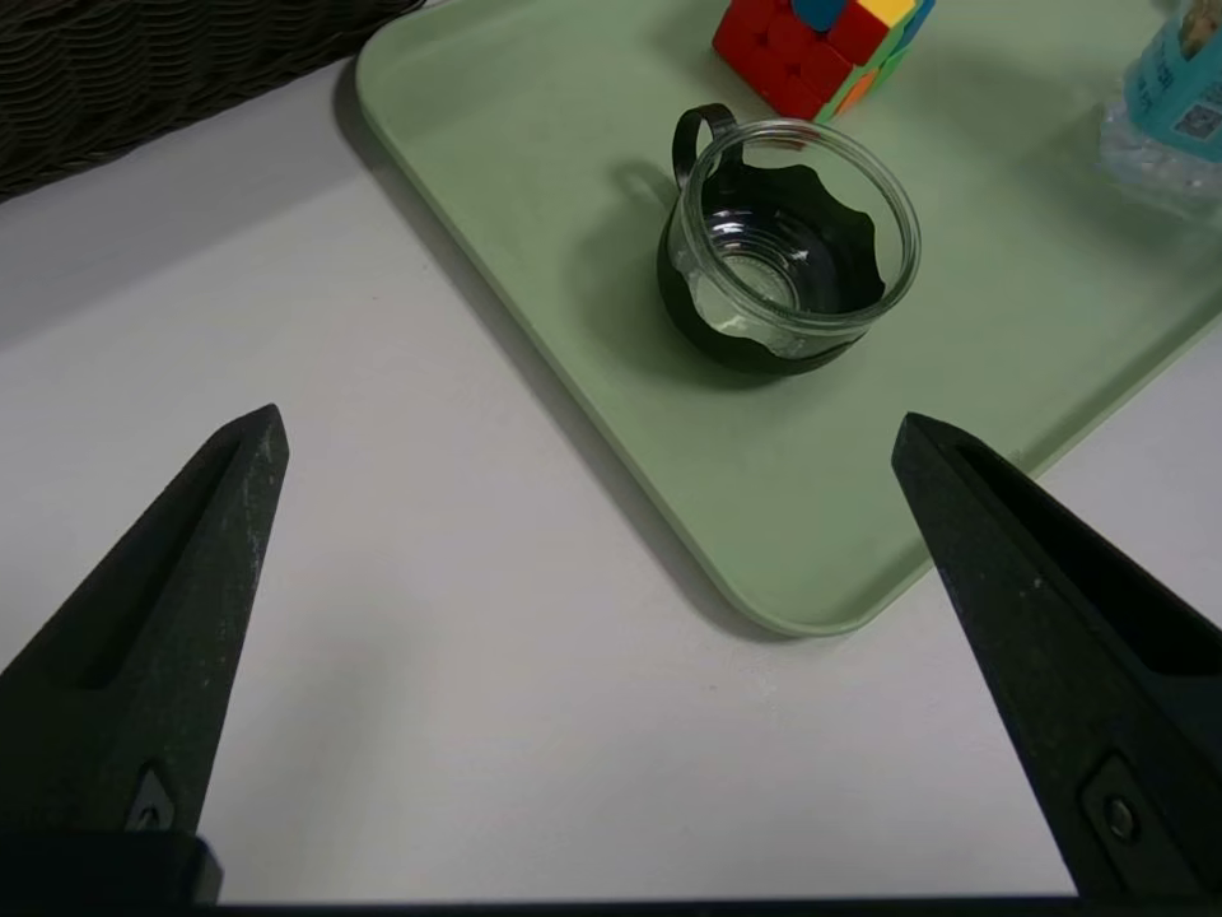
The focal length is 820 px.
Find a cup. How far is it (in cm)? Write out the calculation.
Position in the image: (788, 259)
Endpoints: (773, 375), (806, 122)
Apparent size = √((806 − 773)² + (375 − 122)²) = 255 px
Actual size ≈ 8.2 cm
Distance = focal length × actual size / apparent size = 820 × 8.2 / 255 = 26.4 cm
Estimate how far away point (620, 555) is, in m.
0.258
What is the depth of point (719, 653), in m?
0.251
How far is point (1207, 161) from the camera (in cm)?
31.1
